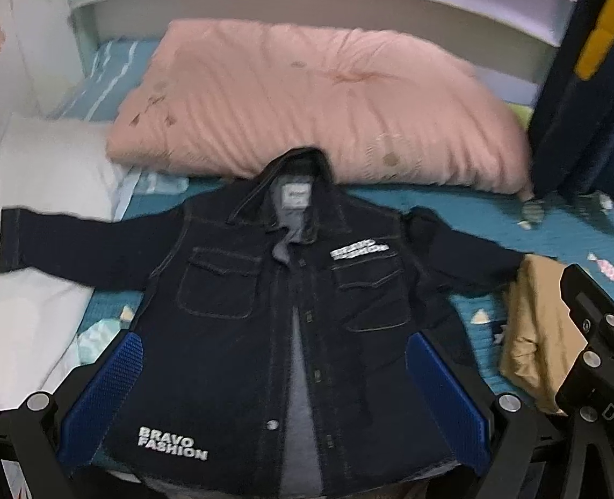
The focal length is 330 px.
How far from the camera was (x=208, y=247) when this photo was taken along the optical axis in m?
0.560

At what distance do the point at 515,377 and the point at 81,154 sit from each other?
909 mm

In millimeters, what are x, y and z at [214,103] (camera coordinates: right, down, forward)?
(-170, -277, 572)

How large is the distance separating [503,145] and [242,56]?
0.602 meters

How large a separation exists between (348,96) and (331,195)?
0.204 metres

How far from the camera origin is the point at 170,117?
0.557 m

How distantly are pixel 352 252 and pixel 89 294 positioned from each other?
457 millimetres

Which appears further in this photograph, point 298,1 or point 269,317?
point 298,1

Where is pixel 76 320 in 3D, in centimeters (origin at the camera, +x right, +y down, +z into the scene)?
(-36.1, 11.5, 42.8)

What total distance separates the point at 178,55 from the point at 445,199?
0.697 metres

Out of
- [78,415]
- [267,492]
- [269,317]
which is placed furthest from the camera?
[269,317]

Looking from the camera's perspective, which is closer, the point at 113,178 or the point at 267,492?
the point at 267,492

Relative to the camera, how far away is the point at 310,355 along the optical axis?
0.470 metres

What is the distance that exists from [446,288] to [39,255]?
0.697 meters

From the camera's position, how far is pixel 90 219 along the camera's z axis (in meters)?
0.510

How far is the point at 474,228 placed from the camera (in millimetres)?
675

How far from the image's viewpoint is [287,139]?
1.936 feet

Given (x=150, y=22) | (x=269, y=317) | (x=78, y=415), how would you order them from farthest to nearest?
1. (x=150, y=22)
2. (x=269, y=317)
3. (x=78, y=415)

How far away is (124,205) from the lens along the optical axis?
1.990 feet

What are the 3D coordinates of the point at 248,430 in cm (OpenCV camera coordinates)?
(-7.2, 23.8, 38.9)

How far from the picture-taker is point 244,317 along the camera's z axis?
19.31 inches

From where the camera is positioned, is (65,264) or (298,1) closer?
(65,264)

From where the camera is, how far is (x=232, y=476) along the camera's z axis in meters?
0.350
